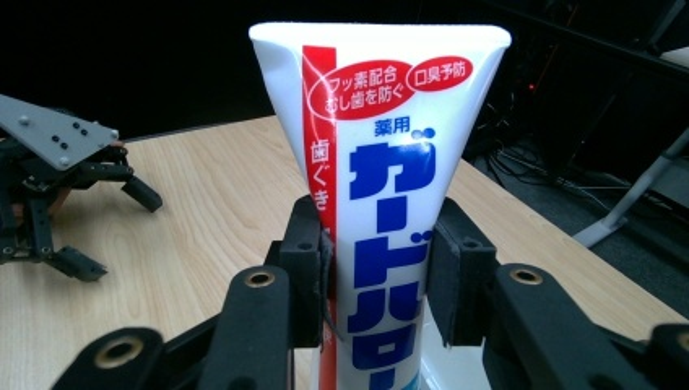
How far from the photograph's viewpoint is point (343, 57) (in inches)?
2.68

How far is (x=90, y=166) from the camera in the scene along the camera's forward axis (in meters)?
0.331

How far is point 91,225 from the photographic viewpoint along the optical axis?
0.362 m

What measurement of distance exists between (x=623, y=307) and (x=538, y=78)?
5.896 ft

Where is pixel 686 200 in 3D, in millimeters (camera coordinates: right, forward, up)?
(1289, 1321, -23)

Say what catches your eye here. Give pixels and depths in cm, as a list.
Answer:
- tube (382, 163): 7.7 cm

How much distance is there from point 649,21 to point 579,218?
81.6cm

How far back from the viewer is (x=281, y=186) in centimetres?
44.8

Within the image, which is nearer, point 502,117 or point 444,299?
point 444,299

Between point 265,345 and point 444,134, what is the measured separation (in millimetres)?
54

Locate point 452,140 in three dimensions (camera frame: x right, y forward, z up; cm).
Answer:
(2.4, 7.7, 1.2)

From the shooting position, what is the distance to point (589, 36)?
0.905 m

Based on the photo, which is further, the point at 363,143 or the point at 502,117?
the point at 502,117

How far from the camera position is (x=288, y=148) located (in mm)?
514

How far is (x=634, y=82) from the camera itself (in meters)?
1.578

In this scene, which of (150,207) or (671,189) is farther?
(671,189)

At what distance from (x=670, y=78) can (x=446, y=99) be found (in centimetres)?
107.1

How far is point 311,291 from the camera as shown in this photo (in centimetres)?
7.5
